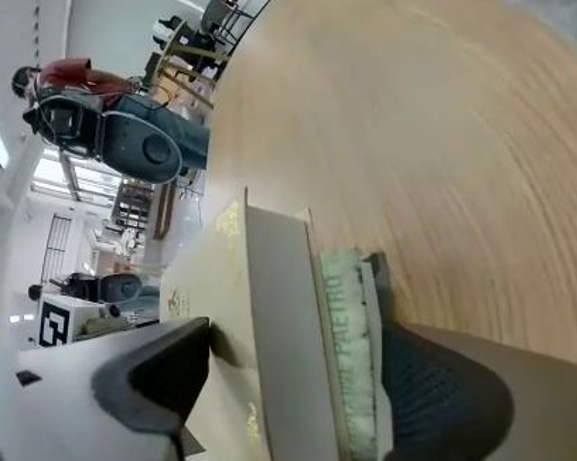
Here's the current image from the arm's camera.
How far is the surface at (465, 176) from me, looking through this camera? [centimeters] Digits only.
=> 10.2
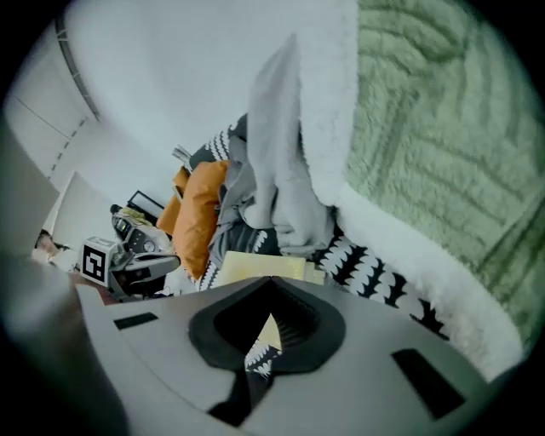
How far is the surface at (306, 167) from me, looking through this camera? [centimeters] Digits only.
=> 14.9
